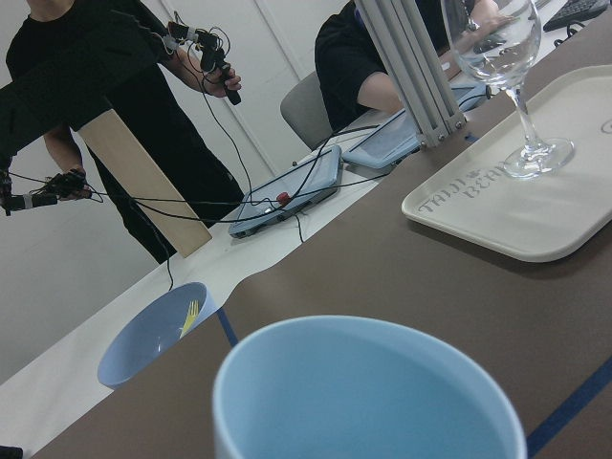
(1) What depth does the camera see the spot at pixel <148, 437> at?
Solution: About 0.447 m
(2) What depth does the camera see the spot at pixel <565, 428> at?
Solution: About 0.245 m
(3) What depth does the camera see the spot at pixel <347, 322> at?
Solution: About 0.173 m
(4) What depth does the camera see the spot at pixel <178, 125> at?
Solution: About 1.509 m
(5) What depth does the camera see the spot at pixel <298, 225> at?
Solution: About 0.930 m
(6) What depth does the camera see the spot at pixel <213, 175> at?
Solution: About 1.585 m
